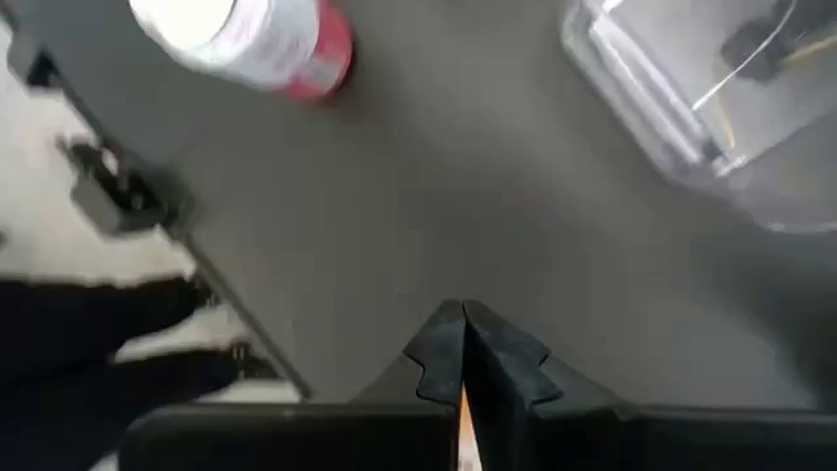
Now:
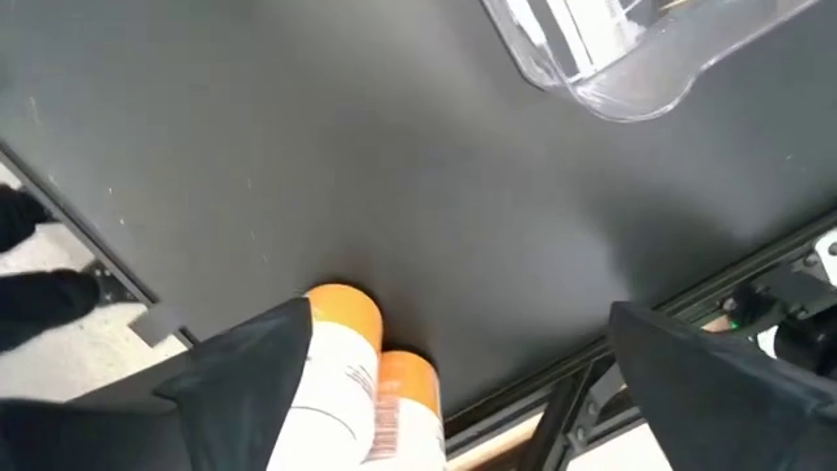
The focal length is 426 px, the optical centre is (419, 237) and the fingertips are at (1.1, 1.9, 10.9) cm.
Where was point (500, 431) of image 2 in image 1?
out of view
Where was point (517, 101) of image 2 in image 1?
[654, 203]
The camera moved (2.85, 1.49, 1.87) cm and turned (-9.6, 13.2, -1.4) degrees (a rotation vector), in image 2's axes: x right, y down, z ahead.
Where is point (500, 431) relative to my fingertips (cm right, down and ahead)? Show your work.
Match in image 1: out of view, so can't triangulate
Depth ≈ 33.0 cm
Right of the camera = (x - centre x) * depth / focal length = (500 - 419) * 33.0 / 426 = 6.3 cm
Down from the camera = (y - centre y) * depth / focal length = (431 - 237) * 33.0 / 426 = 15.0 cm
Offset = (right, down, depth) - fingertips = (6.3, 15.0, 33.0) - (1.1, 1.9, 10.9) = (5.2, 13.1, 22.1) cm
Would the fingertips close on that exact spot? no
